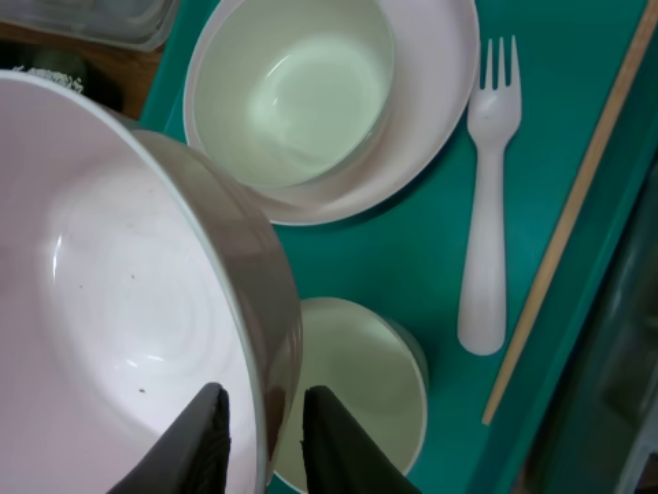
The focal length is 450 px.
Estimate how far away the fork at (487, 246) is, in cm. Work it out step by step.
Physical span ≈ 13.4 cm
Opposite edges: (482, 354), (495, 90)
Span in the image = √((495 - 482)² + (354 - 90)²) = 264 px
Depth = focal length × physical span / span in the image = 450 × 13.4 / 264 = 22.8 cm
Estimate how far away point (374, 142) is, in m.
0.236
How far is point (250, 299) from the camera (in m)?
0.076
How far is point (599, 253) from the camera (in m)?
0.198
